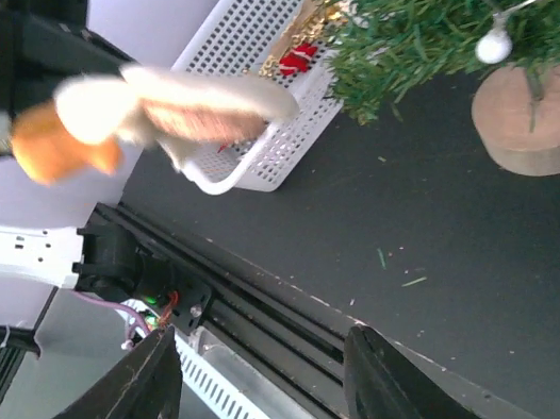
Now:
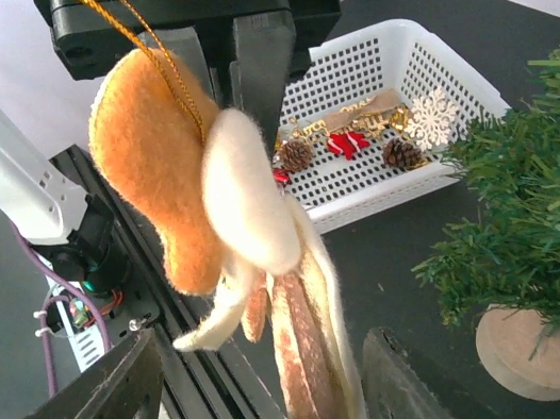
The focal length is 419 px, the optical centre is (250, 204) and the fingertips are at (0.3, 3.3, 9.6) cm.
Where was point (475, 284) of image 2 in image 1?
[373, 74]
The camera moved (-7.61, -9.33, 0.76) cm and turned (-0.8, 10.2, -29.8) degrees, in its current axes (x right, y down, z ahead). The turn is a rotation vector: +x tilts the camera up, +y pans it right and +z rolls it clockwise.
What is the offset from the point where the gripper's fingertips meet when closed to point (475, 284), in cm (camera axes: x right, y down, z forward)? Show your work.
Same point in image 1: (373, 74)
Lens distortion: small
Without the rotation = (373, 74) rotated by (0.8, -10.2, 29.8) degrees = (346, 131)
Disparity in y = 131 − 284 = -153 px
Pixels from centre = 131 − 204 = -73 px
Depth = (focal length × move down − pixels from centre × move ahead) / disparity = (419 × (-9.33) − (-73) × 0.76) / (-153) = (-3909.27 − (-55.48)) / (-153) = -3853.79 / (-153) = 25.2 cm
Right of the camera ≈ 13.7 cm
Down from the camera ≈ 4.9 cm
Offset = (right, down, depth) − fingertips = (13.7, 4.9, 25.2) − (0.3, 3.3, 9.6) = (13.4, 1.6, 15.6) cm
Would closing now pinch that exact spot? no
